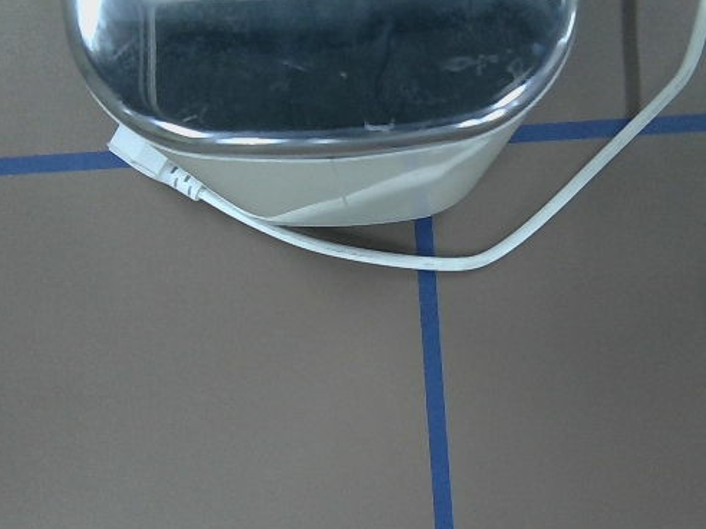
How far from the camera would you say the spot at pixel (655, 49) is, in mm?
375 millimetres
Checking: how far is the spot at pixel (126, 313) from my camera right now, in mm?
377 millimetres
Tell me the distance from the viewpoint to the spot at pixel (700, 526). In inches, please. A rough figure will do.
14 inches
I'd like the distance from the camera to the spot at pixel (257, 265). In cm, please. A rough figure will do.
38 centimetres
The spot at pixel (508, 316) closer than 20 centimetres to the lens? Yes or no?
no
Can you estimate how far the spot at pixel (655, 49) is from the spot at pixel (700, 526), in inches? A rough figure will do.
11 inches
